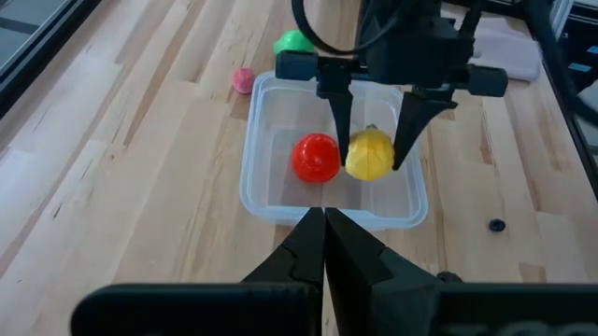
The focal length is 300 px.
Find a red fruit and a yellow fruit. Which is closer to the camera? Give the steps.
Red fruit: pixel (317, 158), depth ≈ 33.3 cm
Yellow fruit: pixel (371, 154), depth ≈ 28.1 cm
Depths: 28.1 < 33.3
Closer to the camera: yellow fruit
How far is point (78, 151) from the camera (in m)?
0.33
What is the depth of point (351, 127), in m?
0.40
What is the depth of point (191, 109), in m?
0.38
